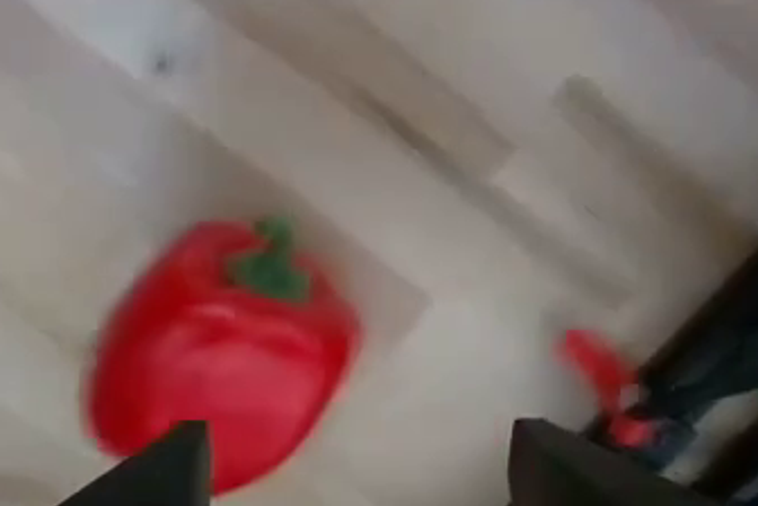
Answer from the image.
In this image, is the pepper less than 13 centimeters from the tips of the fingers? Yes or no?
yes
